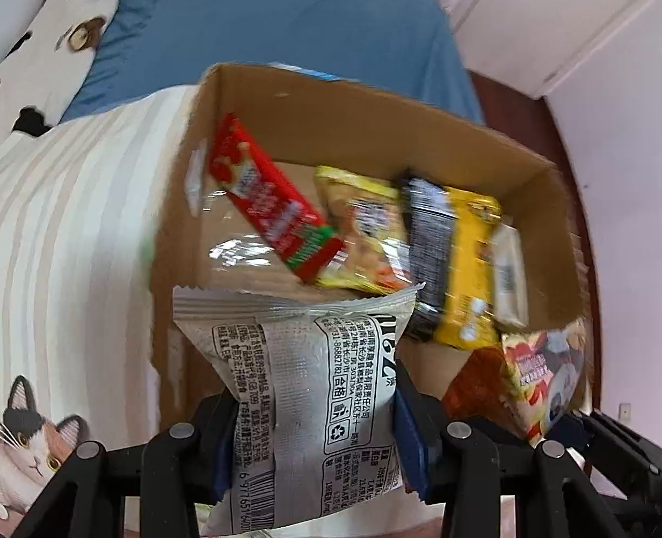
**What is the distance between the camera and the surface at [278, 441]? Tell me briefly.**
It's 0.093 metres away.

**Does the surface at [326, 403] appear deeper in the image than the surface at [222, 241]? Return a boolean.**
False

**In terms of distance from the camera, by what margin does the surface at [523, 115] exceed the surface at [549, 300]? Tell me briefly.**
It's 1.346 metres farther away.

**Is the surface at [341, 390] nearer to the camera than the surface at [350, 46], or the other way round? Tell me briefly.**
That's the surface at [341, 390].

